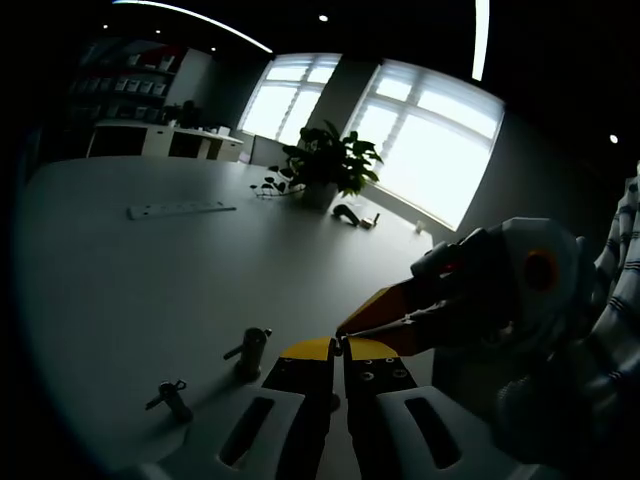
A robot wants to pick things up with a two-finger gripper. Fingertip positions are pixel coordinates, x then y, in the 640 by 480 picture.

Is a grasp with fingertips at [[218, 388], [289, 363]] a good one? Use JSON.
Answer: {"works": false, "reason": "slips"}

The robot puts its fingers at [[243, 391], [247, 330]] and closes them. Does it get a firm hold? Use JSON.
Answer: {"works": true}

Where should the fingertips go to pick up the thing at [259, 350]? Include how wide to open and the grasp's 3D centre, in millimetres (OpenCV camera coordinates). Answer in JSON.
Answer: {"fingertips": [[228, 342], [267, 372]], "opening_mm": 45, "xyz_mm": [-80, 101, 159]}

